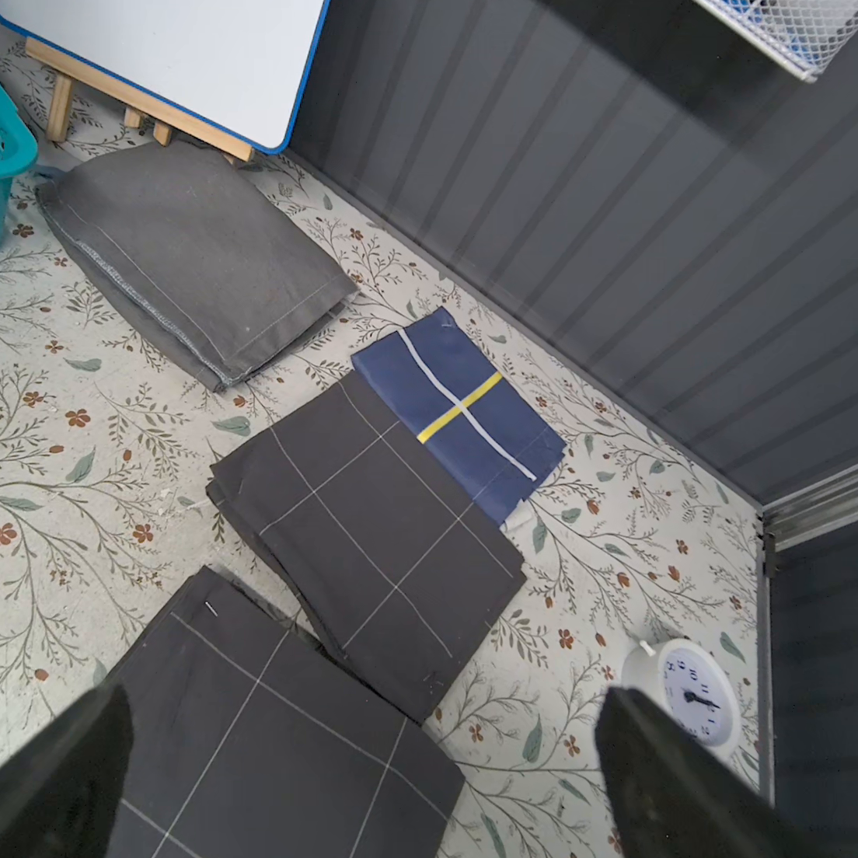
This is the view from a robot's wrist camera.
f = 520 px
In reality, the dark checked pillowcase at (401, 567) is twenty-four centimetres wide.
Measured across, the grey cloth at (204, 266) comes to eighteen centimetres.
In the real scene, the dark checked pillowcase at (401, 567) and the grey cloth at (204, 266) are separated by thirty-one centimetres, point to point.
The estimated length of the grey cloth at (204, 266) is twenty-six centimetres.
